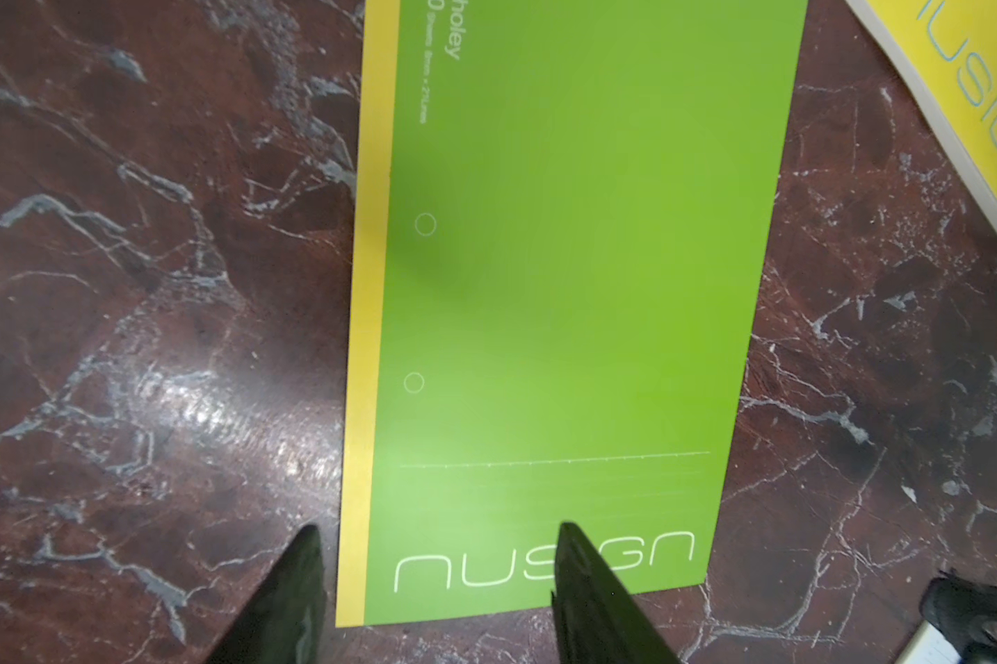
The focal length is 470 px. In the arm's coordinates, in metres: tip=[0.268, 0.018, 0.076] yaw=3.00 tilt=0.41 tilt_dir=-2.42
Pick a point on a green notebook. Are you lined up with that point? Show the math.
Green notebook: at (566, 224)
Spot straight below the gripper: (386, 412)
Offset right in the picture ≈ 0.062 m
Offset up in the picture ≈ 0.056 m
Picture right, in the arm's axes = (cos(yaw), sin(yaw)) = (cos(3.00), sin(3.00)) = (-0.990, 0.141)
Picture up, in the arm's axes = (-sin(yaw), cos(yaw)) = (-0.141, -0.990)
Move = offset right · picture right + offset up · picture up = 0.062 · (-0.990, 0.141) + 0.056 · (-0.141, -0.990) = (-0.069, -0.047) m
Target = tip + move = (0.268, 0.018) + (-0.069, -0.047) = (0.199, -0.029) m
Length of the move = √((-0.069)² + (-0.047)²) = 0.083 m
Lined up (within 0.02 m)? 0.083 ≥ 0.02, so no
